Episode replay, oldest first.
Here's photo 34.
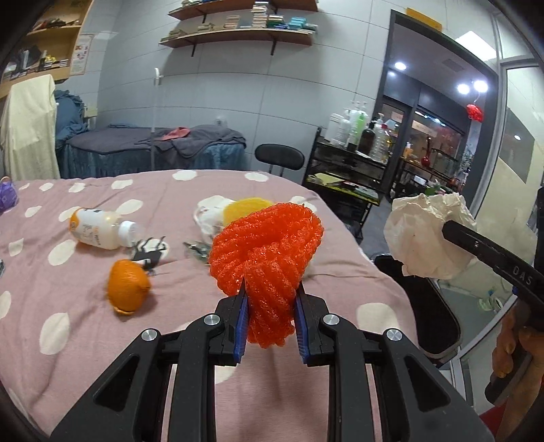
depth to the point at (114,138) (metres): 1.066
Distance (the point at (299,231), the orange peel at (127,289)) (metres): 0.186
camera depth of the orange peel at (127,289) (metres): 0.172
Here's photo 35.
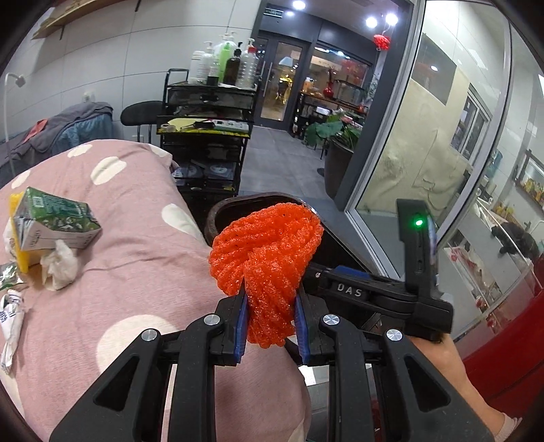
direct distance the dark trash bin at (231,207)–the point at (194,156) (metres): 0.554
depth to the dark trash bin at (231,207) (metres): 0.361
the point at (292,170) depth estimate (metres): 2.511
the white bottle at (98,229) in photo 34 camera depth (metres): 0.233
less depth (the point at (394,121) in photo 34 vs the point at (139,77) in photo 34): point at (139,77) in photo 34
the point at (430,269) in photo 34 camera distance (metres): 0.158
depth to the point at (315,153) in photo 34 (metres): 0.876
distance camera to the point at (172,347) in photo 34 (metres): 0.064
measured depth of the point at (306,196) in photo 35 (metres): 2.082
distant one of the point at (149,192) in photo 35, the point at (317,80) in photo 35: point at (317,80) in photo 35
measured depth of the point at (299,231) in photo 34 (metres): 0.118
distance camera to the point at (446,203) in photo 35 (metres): 1.886
